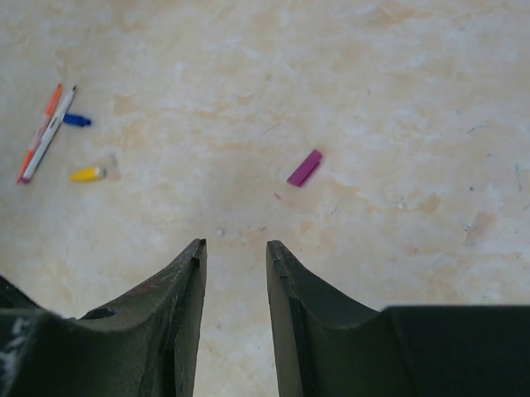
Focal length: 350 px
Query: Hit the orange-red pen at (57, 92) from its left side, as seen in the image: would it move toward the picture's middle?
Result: Yes.
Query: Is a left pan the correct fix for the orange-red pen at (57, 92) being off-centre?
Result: Yes.
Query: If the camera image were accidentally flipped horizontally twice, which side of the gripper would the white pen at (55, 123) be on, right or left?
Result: Left.
